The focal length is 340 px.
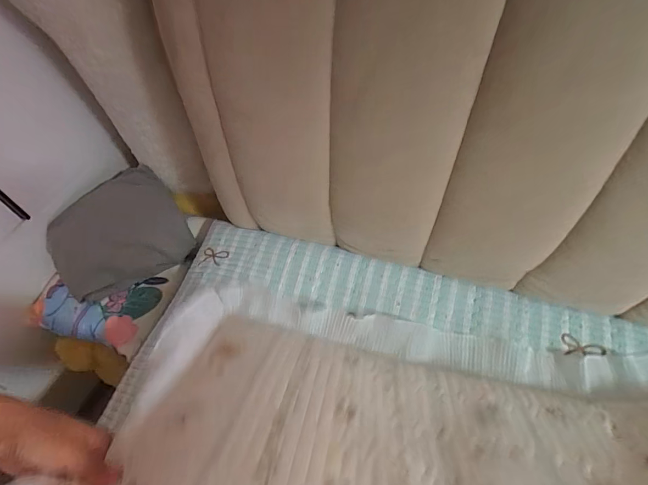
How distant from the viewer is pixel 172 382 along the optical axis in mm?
399

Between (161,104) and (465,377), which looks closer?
(465,377)

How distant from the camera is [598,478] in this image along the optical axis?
1.120 feet

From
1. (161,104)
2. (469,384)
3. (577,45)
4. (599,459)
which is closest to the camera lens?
(577,45)

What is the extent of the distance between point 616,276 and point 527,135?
22.7cm

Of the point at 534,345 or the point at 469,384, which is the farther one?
the point at 534,345

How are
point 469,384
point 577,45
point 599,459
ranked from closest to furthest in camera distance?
point 577,45
point 599,459
point 469,384

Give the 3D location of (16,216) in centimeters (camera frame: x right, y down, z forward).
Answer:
(-57.4, -4.9, 64.2)

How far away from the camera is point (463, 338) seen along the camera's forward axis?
21.10 inches

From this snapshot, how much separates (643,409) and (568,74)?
428mm

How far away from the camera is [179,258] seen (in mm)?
689

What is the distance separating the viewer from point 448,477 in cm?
31.9

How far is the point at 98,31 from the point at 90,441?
523mm

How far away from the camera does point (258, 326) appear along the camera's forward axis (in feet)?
1.778

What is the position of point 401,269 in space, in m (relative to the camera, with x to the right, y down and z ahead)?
(0.134, 0.047, 0.595)

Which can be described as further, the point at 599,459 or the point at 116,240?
the point at 116,240

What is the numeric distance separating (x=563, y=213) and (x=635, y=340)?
0.920ft

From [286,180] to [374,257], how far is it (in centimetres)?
20.1

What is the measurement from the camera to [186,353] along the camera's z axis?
433 millimetres

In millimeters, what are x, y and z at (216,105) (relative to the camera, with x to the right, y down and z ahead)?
(-146, -186, 463)

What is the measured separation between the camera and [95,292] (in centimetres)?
62.3

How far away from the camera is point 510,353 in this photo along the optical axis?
0.515 meters

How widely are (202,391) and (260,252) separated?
0.283 meters
